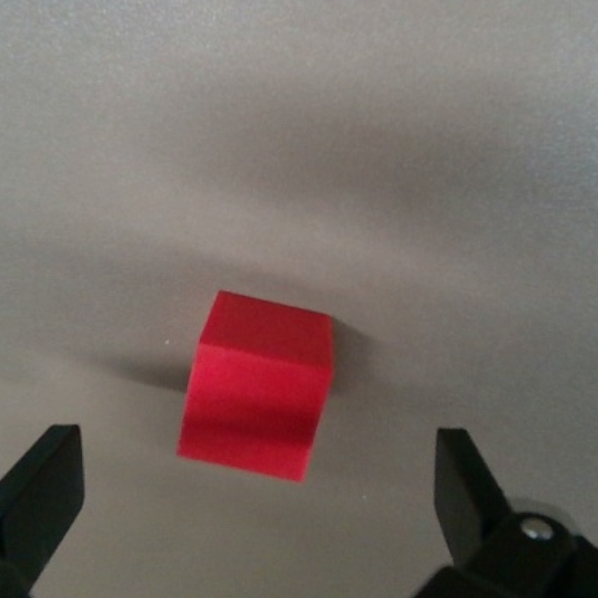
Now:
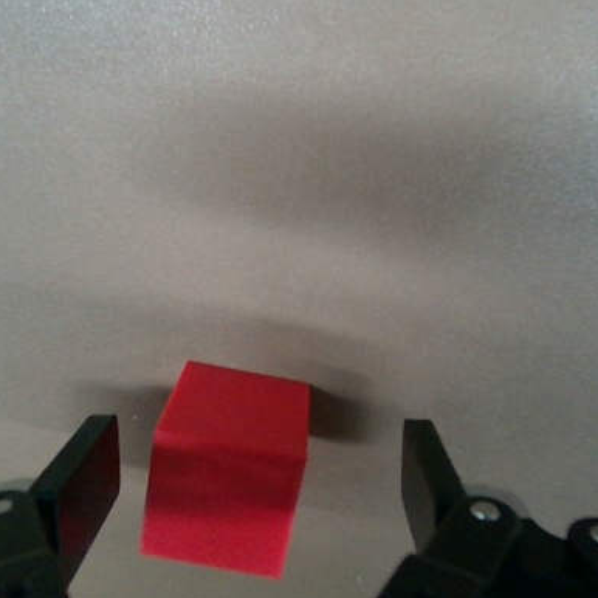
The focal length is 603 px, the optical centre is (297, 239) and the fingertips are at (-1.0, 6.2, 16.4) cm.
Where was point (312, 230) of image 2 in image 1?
[322, 204]
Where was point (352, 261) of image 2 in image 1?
[363, 232]
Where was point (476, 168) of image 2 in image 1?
[479, 156]
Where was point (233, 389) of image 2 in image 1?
[262, 316]
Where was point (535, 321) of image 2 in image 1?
[534, 293]
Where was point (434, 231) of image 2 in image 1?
[441, 212]
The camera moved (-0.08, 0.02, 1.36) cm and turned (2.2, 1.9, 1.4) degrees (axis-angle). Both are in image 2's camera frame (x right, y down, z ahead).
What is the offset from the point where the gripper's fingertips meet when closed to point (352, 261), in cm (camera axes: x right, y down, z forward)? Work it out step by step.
Same point in image 1: (363, 232)
Lens distortion: small
Without the rotation = (363, 232) rotated by (-2.2, -1.9, -1.4) degrees = (343, 254)
Disparity in x = 343 − 352 = -9 px, too small to triangulate
Depth by eye ≈ 15.3 cm
Right of the camera = (x − centre x) × depth ÷ focal length = (352 − 297) × 15.3 ÷ 603 = 1.4 cm
Down from the camera = (y − centre y) × depth ÷ focal length = (261 − 239) × 15.3 ÷ 603 = 0.6 cm
From the fingertips = (right, down, depth) − fingertips = (1.4, 0.6, 15.3) − (-1.0, 6.2, 16.4) = (2.4, -5.6, -1.1) cm
Would closing now pinch that exact spot? no
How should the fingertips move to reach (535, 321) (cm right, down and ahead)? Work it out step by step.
Same point in image 1: (534, 293)
Lens distortion: small
Without the rotation = (534, 293) rotated by (-2.2, -1.9, -1.4) degrees = (514, 310)
Disparity in x = 514 − 535 = -21 px
Pixels from centre = 514 − 297 = 217 px
Depth = (focal length × move right − pixels from centre × move ahead) ÷ disparity = (603 × (-0.08) − 217 × 1.36) ÷ (-21) = (-48.24 − 295.12) ÷ (-21) = -343.36 ÷ (-21) = 16.4 cm
Right of the camera = (x − centre x) × depth ÷ focal length = (535 − 297) × 16.4 ÷ 603 = 6.5 cm
Down from the camera = (y − centre y) × depth ÷ focal length = (321 − 239) × 16.4 ÷ 603 = 2.2 cm
From the fingertips = (right, down, depth) − fingertips = (6.5, 2.2, 16.4) − (-1.0, 6.2, 16.4) = (7.5, -4.0, 0.0) cm
Would closing now pinch that exact spot? no
